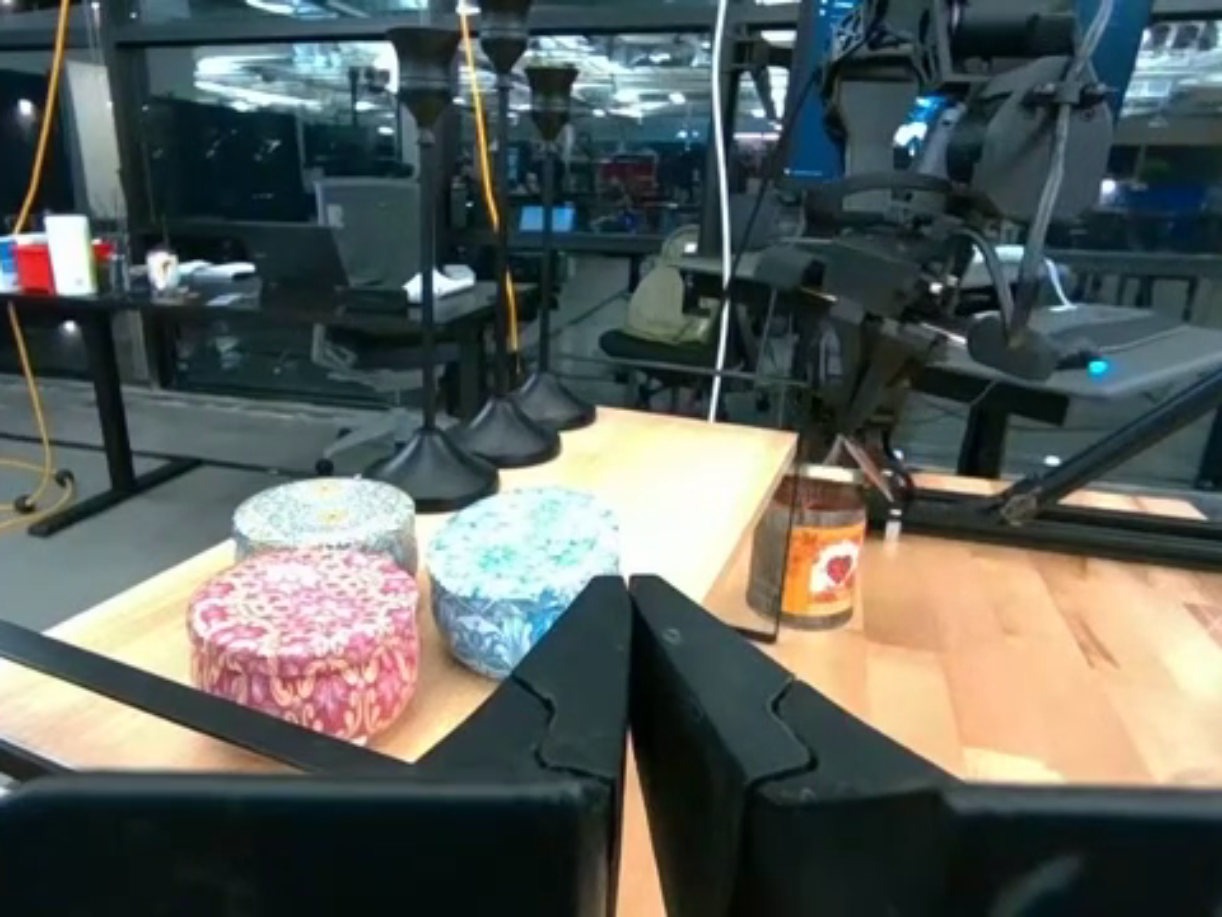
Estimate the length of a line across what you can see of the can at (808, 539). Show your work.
Real span ≈ 11.2 cm
Edge pixels: (796, 624), (819, 468)
Span in pixels = √((819 - 796)² + (624 - 468)²) = 158 px
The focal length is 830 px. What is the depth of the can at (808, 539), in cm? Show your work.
Depth = focal length · real span / span in pixels = 830 · 11.2 / 158 = 58.8 cm
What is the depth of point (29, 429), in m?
3.521
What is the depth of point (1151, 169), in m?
3.093
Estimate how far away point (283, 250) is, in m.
2.375
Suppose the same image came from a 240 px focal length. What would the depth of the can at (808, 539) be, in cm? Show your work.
Depth = focal length · real span / span in pixels = 240 · 11.2 / 158 = 17.0 cm
